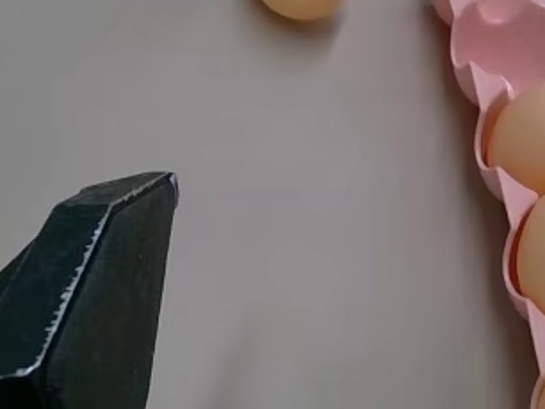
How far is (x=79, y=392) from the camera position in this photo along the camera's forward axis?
0.066m

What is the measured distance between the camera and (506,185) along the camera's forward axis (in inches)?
8.80

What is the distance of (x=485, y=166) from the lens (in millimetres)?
239

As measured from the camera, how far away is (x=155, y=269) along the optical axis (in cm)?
9.5

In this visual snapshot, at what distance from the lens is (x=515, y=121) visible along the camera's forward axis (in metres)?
0.231

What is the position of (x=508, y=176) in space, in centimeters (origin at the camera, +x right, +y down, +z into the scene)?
(7.7, -0.9, 22.5)

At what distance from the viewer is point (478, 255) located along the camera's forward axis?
24.7 centimetres

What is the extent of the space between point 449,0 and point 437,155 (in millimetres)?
60

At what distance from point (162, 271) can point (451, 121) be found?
199 mm

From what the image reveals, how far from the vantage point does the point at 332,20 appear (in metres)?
0.284

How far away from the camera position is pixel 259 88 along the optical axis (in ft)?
0.851

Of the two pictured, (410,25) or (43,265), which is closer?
(43,265)

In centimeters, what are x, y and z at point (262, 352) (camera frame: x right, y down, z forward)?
(-0.3, 4.3, 21.2)

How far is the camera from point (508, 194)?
0.222 metres

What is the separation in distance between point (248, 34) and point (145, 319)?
198mm

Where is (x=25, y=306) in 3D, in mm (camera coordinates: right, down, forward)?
(-22, 9, 65)

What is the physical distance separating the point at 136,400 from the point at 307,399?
0.426ft

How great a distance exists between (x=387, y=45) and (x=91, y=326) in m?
0.238

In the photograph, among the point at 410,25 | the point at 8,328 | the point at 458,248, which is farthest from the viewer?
the point at 410,25

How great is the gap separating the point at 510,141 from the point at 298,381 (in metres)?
0.104

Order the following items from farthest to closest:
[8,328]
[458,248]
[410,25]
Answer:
[410,25]
[458,248]
[8,328]

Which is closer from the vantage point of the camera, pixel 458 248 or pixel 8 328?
pixel 8 328
